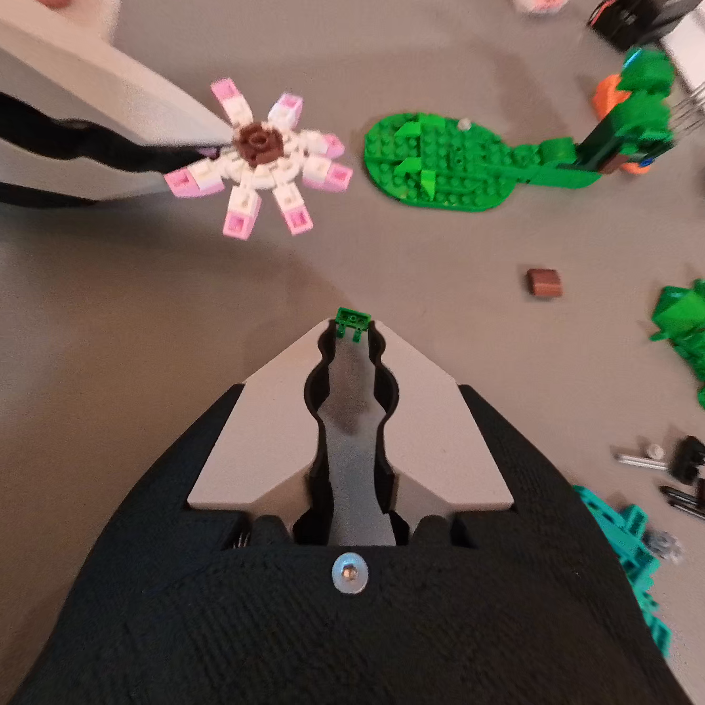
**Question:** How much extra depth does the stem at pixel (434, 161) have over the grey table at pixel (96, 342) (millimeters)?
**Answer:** About 31mm.

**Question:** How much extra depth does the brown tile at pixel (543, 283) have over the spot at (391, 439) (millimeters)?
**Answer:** About 98mm.

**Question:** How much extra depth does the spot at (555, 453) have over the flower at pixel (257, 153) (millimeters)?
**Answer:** About 54mm.

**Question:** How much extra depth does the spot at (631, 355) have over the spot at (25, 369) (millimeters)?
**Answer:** About 33mm.

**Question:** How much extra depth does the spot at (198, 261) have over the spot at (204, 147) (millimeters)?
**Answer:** About 58mm.

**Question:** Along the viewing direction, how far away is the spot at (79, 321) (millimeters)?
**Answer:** About 152mm.

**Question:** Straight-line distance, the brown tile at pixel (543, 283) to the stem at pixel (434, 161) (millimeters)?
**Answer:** About 93mm.

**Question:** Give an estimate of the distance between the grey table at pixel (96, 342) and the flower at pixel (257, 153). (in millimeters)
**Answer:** About 117mm.

